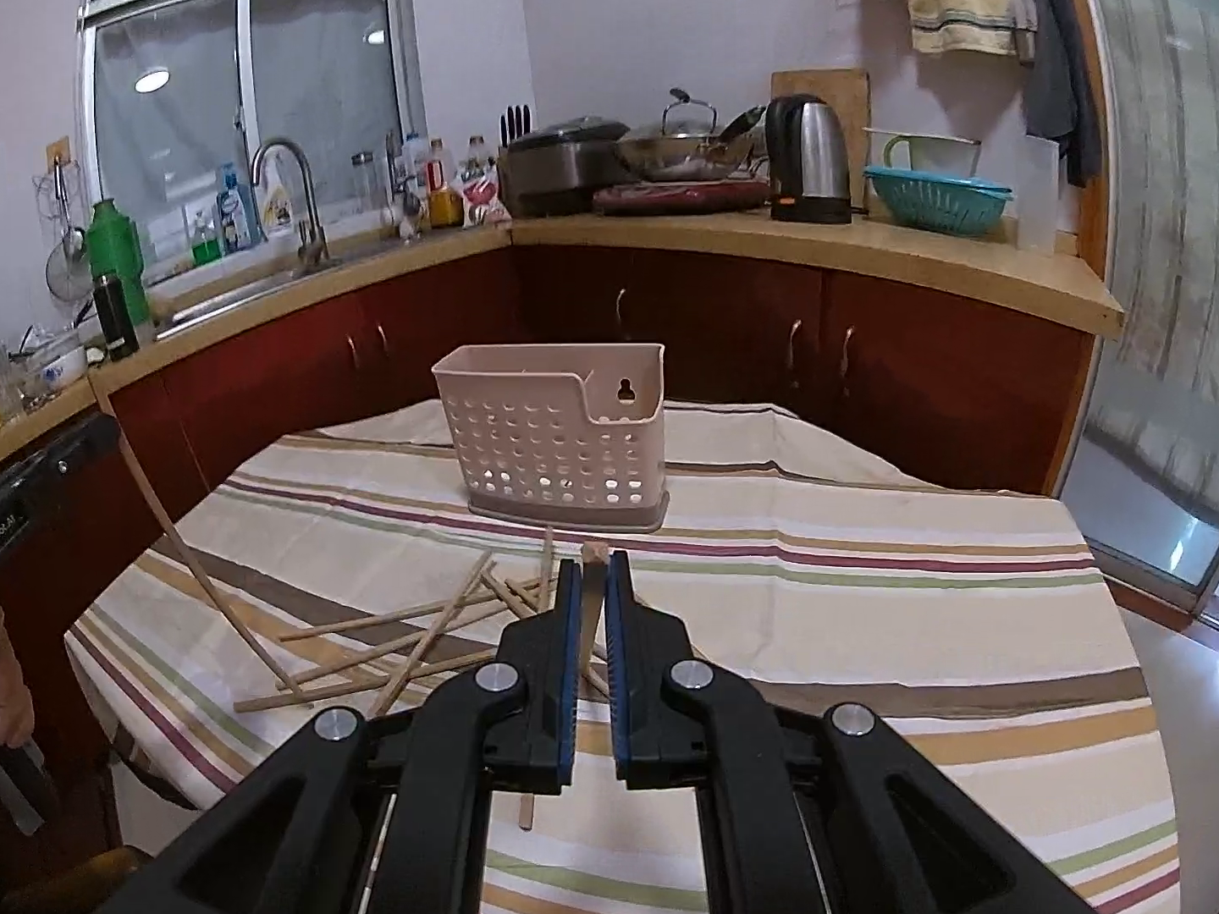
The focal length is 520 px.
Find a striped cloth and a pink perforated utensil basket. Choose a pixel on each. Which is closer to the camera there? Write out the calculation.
Striped cloth: at (962, 613), depth: about 29.7 cm
Pink perforated utensil basket: at (557, 430), depth: about 40.2 cm
Depths: 29.7 < 40.2
Closer: striped cloth
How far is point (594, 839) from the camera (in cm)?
21.6
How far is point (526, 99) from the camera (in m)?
1.557
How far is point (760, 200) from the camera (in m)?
0.993
